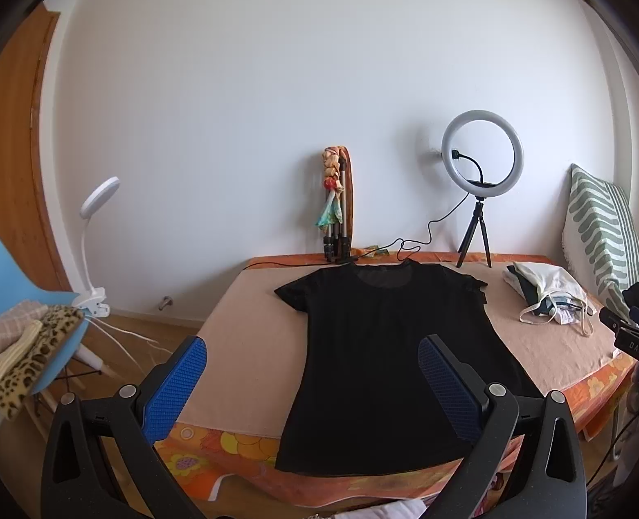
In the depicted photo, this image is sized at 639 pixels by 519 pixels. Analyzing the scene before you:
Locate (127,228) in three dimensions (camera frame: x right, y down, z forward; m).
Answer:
(-0.812, -0.138, 0.834)

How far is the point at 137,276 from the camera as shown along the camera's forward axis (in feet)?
3.090

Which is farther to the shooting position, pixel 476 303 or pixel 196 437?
pixel 476 303

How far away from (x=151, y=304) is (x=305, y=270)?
2.787 ft

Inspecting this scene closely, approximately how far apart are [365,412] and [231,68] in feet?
2.959

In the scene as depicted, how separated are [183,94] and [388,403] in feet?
3.180

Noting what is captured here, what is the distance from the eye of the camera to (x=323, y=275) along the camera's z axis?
65.3 centimetres

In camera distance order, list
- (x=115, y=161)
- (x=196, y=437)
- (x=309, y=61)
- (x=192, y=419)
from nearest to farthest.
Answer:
1. (x=196, y=437)
2. (x=192, y=419)
3. (x=309, y=61)
4. (x=115, y=161)

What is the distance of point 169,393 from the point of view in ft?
0.223

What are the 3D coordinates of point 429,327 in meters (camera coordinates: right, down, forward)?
(0.214, 0.131, 0.442)

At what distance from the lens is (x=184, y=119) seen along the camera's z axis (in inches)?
25.34

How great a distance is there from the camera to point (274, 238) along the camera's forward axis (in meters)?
0.811

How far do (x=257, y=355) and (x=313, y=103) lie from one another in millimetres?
655

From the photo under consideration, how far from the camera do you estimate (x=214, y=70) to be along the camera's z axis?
569 mm

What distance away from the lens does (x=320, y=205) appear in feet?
2.470

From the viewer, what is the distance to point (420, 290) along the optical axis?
56.3 cm

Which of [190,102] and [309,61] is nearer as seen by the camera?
[309,61]

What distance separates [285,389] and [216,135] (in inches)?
28.47

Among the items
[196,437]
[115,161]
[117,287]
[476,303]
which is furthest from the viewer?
[117,287]

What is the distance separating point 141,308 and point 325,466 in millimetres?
1230

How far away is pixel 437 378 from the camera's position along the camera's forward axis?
0.280ft

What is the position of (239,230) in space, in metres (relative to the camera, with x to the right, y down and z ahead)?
(-0.265, -0.096, 0.808)
